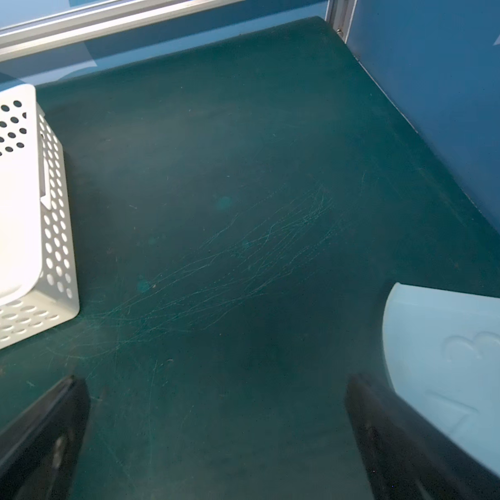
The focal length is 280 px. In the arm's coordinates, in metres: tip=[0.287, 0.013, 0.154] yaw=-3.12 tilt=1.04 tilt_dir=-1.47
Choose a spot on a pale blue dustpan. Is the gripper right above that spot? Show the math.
Pale blue dustpan: at (496, 380)
Where the gripper would land: (235, 419)
Gap right in the picture ≈ 0.199 m
Gap up in the picture ≈ 0.025 m
Picture right, in the arm's axes = (cos(yaw), sin(yaw)) = (cos(-3.12), sin(-3.12)) = (-1.000, -0.022)
Picture up, in the arm's axes = (-sin(yaw), cos(yaw)) = (0.022, -1.000)
Move = gap right · picture right + gap up · picture up = 0.199 · (-1.000, -0.022) + 0.025 · (0.022, -1.000) = (-0.198, -0.029) m
New position = tip + move = (0.287, 0.013) + (-0.198, -0.029) = (0.089, -0.016) m
Distance to move = √((-0.198)² + (-0.029)²) = 0.200 m
Lined up (within 0.02 m)? 0.200 ≥ 0.02, so no
